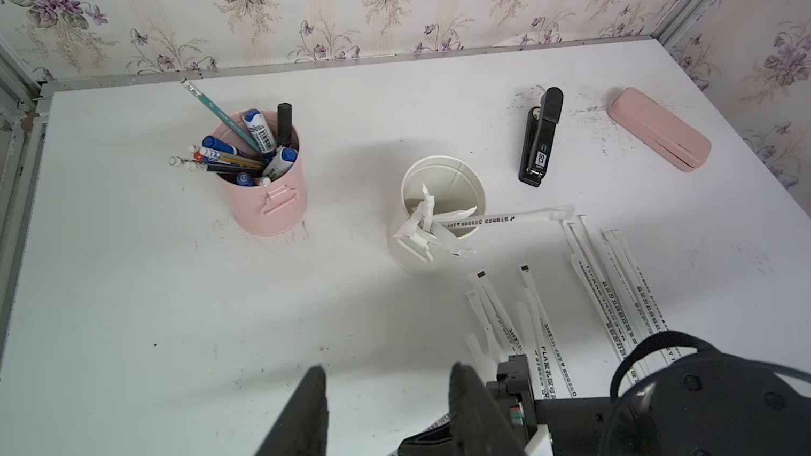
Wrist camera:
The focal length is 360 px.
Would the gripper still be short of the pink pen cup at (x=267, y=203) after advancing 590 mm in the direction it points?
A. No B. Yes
A
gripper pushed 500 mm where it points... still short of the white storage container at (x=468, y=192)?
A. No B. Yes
A
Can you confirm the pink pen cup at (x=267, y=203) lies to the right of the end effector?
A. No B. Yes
A
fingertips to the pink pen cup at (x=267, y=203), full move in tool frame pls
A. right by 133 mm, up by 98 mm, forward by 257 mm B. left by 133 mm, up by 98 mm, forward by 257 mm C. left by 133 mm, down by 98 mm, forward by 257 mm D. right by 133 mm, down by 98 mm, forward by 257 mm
C
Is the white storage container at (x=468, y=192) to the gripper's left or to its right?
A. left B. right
B
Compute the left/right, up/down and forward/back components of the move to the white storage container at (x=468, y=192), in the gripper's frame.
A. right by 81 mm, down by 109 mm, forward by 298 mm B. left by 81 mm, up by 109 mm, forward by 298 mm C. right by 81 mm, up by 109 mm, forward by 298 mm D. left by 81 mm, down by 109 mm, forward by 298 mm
A
